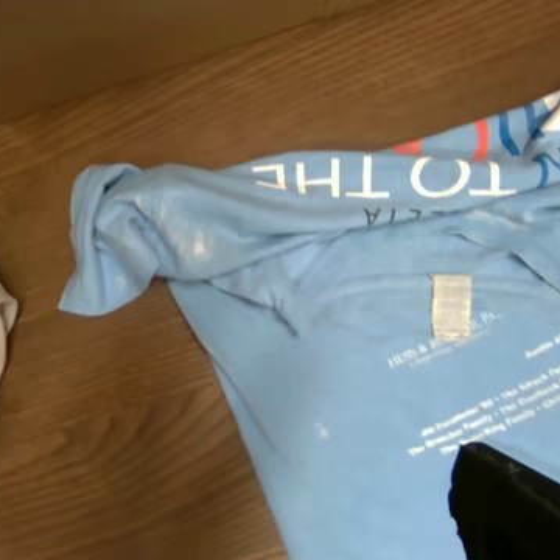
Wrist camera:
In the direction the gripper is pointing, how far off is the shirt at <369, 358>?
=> 23.6cm more.
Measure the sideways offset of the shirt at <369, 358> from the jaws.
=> Best guess: 11.3cm right.
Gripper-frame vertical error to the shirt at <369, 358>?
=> The gripper should go 14.1cm down.
